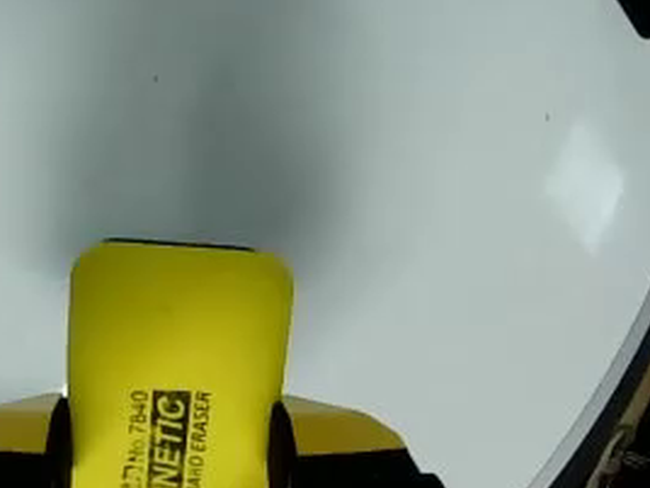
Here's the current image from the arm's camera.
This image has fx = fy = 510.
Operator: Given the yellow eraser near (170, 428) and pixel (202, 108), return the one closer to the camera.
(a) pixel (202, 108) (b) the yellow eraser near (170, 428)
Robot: (b)
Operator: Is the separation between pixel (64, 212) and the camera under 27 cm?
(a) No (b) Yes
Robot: (b)
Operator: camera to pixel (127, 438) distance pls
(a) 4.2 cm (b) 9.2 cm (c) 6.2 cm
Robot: (b)
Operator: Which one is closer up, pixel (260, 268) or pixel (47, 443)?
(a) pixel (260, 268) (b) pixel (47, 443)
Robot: (b)
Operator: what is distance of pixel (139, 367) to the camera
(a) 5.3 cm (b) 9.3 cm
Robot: (b)
